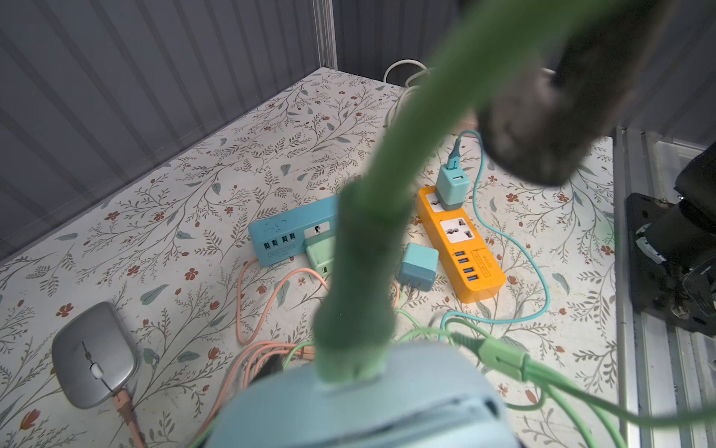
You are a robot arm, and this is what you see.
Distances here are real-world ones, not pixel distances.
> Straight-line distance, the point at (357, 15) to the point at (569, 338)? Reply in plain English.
Measured in 3D, the distance from the point at (357, 15) to the point at (569, 338) is 30 in.
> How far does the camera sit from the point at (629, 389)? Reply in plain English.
The image puts the point at (629, 389) at a depth of 9 in.
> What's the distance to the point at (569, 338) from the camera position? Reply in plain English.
The point at (569, 338) appears at a camera distance of 11 in.
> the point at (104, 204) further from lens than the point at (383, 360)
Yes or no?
Yes.
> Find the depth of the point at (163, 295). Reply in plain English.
The point at (163, 295) appears at a camera distance of 12 in.
